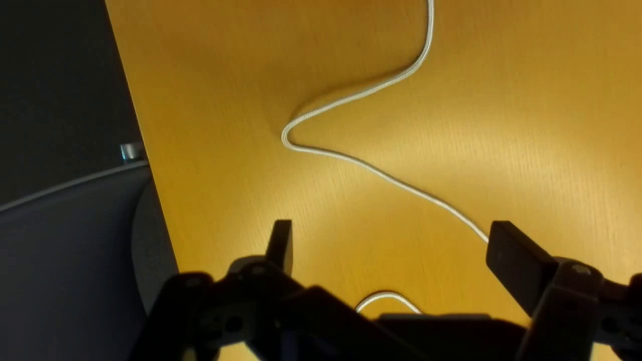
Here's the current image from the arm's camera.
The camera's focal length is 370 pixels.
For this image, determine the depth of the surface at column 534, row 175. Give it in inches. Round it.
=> about 17 in
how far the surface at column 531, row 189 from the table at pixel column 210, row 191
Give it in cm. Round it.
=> about 40 cm
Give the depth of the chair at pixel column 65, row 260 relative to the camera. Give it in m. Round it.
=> about 0.51 m
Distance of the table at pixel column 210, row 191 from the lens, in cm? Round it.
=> about 48 cm
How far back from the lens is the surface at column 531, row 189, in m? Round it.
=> about 0.44 m
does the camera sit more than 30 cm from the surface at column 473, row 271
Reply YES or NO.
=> YES
